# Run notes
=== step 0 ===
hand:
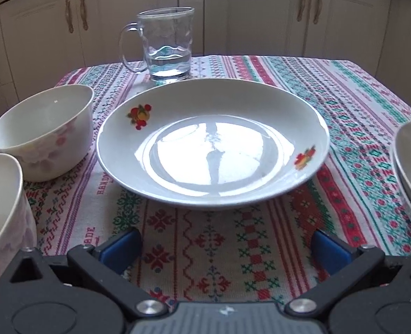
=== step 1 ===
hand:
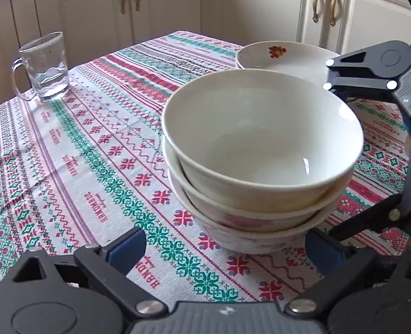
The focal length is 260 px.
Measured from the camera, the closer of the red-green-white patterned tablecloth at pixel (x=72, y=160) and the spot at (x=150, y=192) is the spot at (x=150, y=192).
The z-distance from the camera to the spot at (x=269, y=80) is 17 cm.
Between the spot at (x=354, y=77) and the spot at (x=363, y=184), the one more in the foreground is the spot at (x=354, y=77).
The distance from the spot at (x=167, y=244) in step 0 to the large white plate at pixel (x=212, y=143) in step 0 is 11 cm.
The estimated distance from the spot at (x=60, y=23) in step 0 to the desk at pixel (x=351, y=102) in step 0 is 97 cm.
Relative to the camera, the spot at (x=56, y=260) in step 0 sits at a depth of 9 cm.
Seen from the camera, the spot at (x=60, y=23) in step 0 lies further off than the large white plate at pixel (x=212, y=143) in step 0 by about 52 cm.
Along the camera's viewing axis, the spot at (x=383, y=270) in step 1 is 8 cm out.
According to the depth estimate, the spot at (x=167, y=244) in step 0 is 15 cm from the camera.
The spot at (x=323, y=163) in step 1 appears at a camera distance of 14 cm.
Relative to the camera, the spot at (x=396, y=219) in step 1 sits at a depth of 12 cm.
